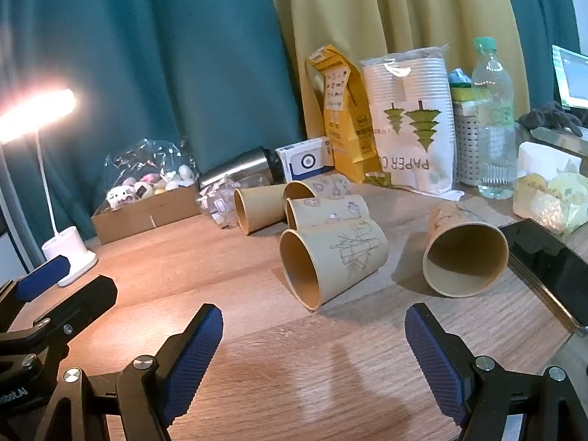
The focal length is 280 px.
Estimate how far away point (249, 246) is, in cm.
37.5
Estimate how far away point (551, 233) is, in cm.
23.4
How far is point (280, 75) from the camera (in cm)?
53.4
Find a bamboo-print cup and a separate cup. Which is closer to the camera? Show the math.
Bamboo-print cup: pixel (323, 259), depth: about 20.8 cm
Separate cup: pixel (258, 206), depth: about 37.7 cm
Compare the depths: 20.8 < 37.7
Closer to the camera: bamboo-print cup
